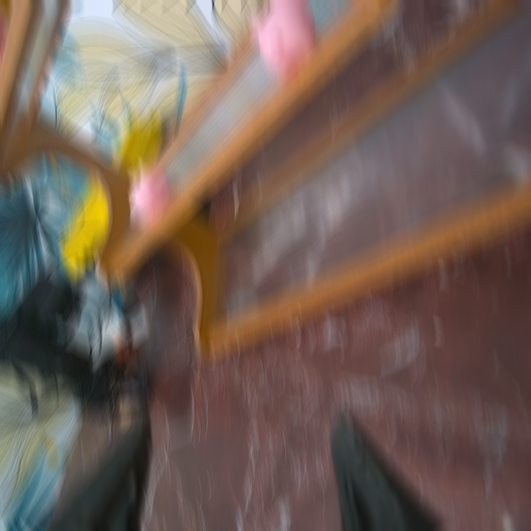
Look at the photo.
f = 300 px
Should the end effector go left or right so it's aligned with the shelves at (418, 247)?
Right, judging by the image.
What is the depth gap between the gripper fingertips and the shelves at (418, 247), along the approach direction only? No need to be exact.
139 millimetres along the approach axis.
